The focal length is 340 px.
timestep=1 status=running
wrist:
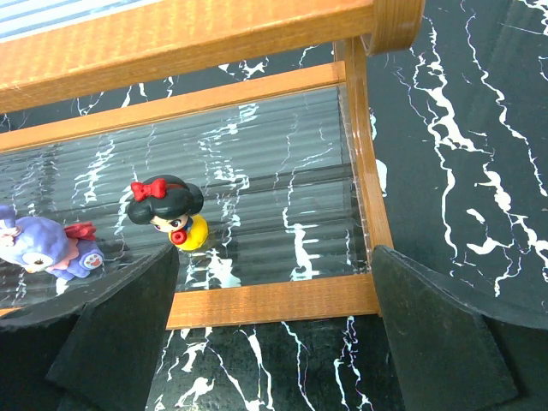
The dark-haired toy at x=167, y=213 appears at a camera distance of 17.3 centimeters.
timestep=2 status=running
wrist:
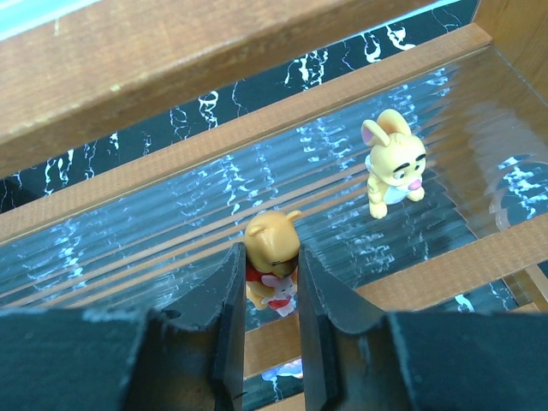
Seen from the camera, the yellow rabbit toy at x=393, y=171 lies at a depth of 14.6 centimeters.
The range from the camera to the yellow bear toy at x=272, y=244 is 13.3 centimeters.
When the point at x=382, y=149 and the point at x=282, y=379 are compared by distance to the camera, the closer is the point at x=382, y=149.
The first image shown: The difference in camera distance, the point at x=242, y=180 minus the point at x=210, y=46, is 17.0 centimeters.
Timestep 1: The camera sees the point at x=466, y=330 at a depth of 7.4 centimeters.
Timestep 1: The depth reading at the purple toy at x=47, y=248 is 18.6 centimeters.
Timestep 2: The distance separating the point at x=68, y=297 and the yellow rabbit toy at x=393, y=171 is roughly 36.4 centimeters.
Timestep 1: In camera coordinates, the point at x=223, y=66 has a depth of 32.3 centimeters.
